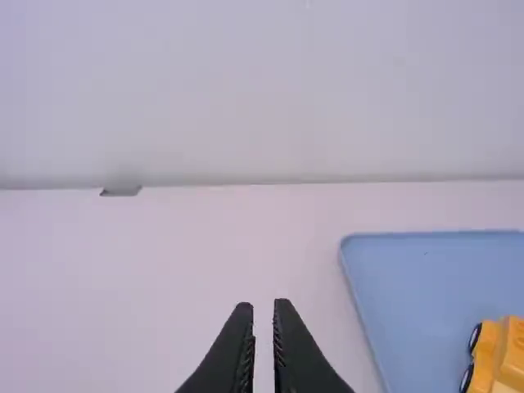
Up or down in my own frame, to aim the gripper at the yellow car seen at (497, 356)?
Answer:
down
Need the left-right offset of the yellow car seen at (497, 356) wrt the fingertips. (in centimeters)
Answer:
right by 18 centimeters
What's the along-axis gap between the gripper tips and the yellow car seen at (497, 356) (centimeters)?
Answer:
about 10 centimeters
